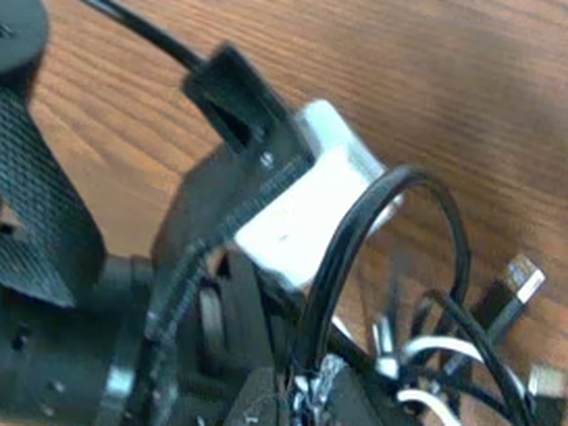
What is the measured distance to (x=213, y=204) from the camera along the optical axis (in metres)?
0.19

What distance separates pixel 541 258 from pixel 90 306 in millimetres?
261

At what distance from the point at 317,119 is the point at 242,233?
1.47 inches

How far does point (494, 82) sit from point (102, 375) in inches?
12.19

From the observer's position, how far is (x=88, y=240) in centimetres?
17.2

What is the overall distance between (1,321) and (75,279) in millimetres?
25

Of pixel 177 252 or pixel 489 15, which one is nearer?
pixel 177 252

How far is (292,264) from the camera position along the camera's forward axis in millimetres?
197

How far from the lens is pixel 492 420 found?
344 mm

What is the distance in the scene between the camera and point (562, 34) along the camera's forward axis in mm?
406

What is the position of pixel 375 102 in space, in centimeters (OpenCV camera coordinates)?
(5.8, -7.0, 42.4)

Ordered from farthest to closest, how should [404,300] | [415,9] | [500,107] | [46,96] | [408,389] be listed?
1. [46,96]
2. [415,9]
3. [500,107]
4. [404,300]
5. [408,389]

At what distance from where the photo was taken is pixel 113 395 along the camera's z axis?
0.19 m

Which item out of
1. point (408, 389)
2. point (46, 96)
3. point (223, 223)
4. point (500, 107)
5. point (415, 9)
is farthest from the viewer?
point (46, 96)

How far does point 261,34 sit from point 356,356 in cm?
29.0

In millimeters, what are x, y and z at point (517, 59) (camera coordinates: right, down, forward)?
(143, -94, 409)

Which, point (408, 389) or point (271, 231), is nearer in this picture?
point (271, 231)

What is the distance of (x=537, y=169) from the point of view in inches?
15.03

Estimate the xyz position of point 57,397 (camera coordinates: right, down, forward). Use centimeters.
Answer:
(-6.1, 5.0, 18.4)

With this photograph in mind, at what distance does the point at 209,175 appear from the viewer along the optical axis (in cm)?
20.4

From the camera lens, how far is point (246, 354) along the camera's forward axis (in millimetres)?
190

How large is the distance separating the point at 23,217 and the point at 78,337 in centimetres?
4.4

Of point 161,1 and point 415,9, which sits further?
point 161,1
